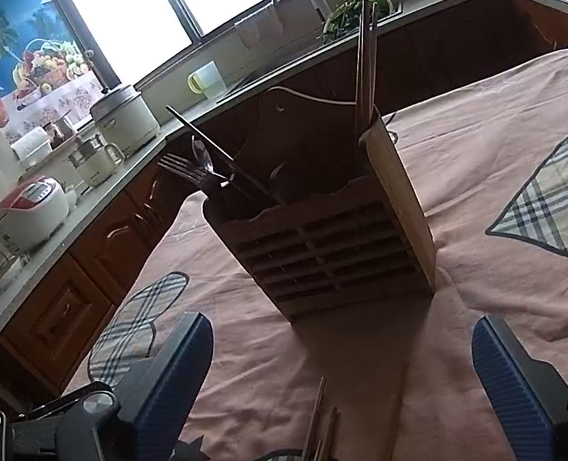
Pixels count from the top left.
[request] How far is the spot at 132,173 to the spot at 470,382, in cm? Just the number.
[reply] 149.3
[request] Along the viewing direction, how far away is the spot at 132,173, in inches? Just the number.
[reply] 59.8
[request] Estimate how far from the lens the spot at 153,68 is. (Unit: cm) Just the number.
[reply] 236.1
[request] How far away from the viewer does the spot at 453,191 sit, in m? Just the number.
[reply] 0.402
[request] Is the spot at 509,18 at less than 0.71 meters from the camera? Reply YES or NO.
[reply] NO
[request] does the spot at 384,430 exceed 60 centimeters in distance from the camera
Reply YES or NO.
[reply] NO
